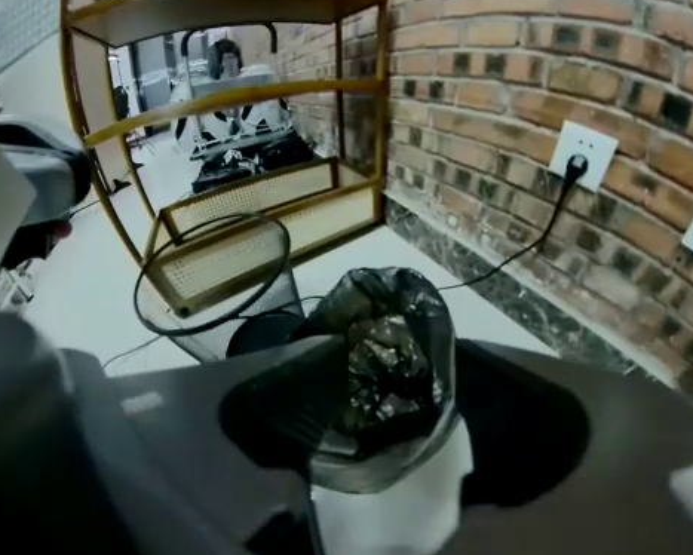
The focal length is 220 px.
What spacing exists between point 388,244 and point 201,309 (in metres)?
0.559

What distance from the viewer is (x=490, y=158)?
1.069 feet

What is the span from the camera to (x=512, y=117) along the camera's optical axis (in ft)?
0.810

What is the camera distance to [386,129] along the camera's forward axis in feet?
1.779

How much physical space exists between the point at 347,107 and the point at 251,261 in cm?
60.4

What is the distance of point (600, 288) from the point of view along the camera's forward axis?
0.241 meters

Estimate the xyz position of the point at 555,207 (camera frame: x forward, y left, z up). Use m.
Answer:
(0.244, -0.327, 0.100)

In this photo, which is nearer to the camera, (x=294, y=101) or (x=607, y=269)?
(x=607, y=269)

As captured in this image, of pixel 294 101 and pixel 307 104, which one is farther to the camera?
pixel 294 101

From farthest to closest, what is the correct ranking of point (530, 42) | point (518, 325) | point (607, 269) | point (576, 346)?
point (518, 325) → point (576, 346) → point (607, 269) → point (530, 42)

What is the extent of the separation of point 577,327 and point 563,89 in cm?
43.5

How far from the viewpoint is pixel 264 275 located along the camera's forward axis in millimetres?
615

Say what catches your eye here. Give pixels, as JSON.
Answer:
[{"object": "wastebasket", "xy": [368, 472]}, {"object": "black trash bag", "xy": [385, 339]}]

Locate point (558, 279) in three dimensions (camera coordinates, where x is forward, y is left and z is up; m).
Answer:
(0.313, -0.399, -0.023)

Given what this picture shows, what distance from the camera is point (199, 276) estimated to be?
1.696 ft

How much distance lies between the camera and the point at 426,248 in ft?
2.016

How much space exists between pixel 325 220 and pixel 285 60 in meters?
1.209

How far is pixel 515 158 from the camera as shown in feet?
0.923
